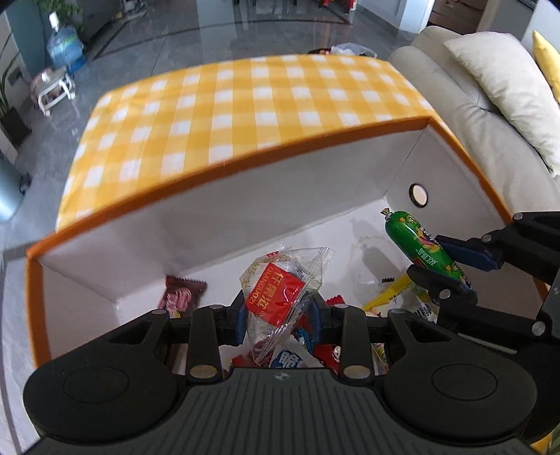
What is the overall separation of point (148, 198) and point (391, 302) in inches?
7.11

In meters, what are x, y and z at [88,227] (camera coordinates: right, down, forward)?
(-0.105, -0.004, 0.114)

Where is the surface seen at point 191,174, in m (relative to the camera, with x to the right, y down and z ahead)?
(-0.046, -0.030, 0.124)

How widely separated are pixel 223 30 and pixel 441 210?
1.958 metres

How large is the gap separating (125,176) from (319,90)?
0.294 m

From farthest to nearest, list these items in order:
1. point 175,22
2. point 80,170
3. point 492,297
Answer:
point 175,22 > point 80,170 > point 492,297

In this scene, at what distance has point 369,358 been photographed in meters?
0.066

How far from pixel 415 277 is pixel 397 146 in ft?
0.327

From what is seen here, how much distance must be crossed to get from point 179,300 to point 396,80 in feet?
1.617

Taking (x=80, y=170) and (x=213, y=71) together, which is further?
(x=213, y=71)

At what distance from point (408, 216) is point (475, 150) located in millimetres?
442

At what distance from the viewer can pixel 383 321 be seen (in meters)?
0.096

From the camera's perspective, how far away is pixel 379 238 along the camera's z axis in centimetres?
24.2

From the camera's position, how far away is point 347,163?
17.6 cm

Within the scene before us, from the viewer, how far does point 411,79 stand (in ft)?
1.811

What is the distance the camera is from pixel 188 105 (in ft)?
1.050

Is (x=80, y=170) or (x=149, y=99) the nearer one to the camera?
(x=80, y=170)

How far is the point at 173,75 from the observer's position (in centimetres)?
36.0

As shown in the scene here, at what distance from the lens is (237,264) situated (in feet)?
0.732

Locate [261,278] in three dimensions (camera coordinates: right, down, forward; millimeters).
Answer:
(-10, 22, 128)

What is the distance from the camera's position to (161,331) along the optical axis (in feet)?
0.257

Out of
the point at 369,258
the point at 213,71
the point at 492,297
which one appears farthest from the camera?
the point at 213,71

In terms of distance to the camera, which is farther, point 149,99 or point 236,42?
point 236,42
